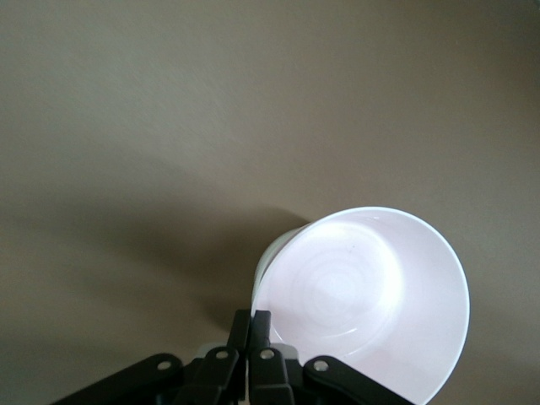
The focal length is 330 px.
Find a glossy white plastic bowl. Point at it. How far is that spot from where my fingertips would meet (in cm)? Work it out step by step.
Where the fingertips would meet: at (252, 329), depth ≈ 16.4 cm
Glossy white plastic bowl: at (363, 287), depth ≈ 21.2 cm
Ahead = object depth - fingertip depth = 21.2 - 16.4 = 4.8 cm
Right of the fingertips ≈ 6.9 cm
Down from the fingertips ≈ -0.9 cm
Total distance = sqrt(ahead^2 + right^2 + down^2) = sqrt(4.8^2 + 6.9^2 + (-0.9)^2) = 8.5 cm
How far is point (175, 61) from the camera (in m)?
0.25
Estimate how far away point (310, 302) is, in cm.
21.1
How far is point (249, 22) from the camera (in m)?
0.26
